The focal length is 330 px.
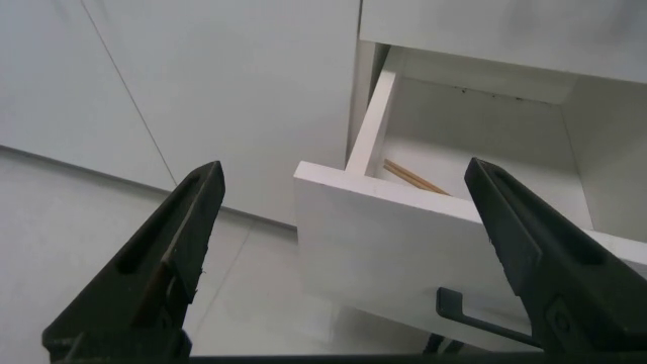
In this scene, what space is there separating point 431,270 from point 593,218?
12.48 inches

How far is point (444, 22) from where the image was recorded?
34.4 centimetres

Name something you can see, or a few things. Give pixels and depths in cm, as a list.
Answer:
- open drawer [404,243]: 25.9 cm

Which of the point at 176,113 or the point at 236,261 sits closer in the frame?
the point at 176,113

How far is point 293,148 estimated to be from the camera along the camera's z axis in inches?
21.67

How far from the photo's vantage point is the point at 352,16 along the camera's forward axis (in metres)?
0.364

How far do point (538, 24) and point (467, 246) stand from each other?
0.803ft

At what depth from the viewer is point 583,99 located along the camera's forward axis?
1.665 ft

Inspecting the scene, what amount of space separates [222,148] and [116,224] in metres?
0.532

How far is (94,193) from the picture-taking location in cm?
97.0

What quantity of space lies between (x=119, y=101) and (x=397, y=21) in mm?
513

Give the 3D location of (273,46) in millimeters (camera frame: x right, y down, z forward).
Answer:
(-64, -180, 419)

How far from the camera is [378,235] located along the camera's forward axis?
260mm

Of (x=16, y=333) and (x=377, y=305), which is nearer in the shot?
(x=377, y=305)

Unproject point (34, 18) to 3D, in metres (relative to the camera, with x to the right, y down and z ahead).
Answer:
(-0.448, -0.261, 0.503)

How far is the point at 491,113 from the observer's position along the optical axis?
1.856 feet

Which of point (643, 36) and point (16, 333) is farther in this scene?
point (16, 333)

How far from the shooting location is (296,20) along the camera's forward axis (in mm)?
386
